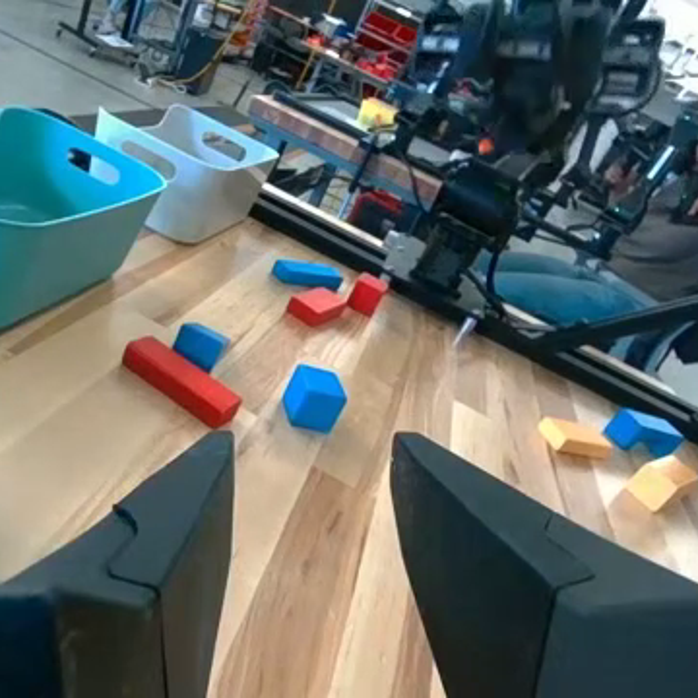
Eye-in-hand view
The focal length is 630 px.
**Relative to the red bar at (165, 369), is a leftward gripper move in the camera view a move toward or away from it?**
toward

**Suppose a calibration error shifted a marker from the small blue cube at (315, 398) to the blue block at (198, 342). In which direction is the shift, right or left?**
left

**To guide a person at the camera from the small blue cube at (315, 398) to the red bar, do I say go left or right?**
left

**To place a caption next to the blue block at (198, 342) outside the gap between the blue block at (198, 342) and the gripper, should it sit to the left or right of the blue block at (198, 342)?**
left

